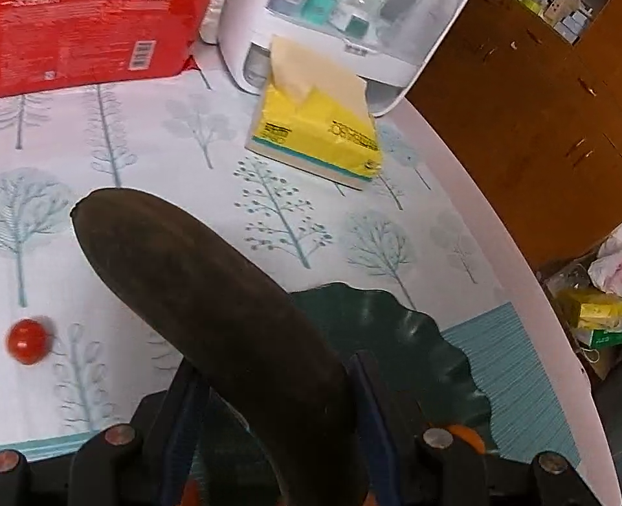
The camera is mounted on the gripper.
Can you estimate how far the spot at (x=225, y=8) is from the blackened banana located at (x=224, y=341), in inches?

~18.5 in

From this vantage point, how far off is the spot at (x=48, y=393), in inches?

~7.4 in

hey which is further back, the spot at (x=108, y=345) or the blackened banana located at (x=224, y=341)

the spot at (x=108, y=345)

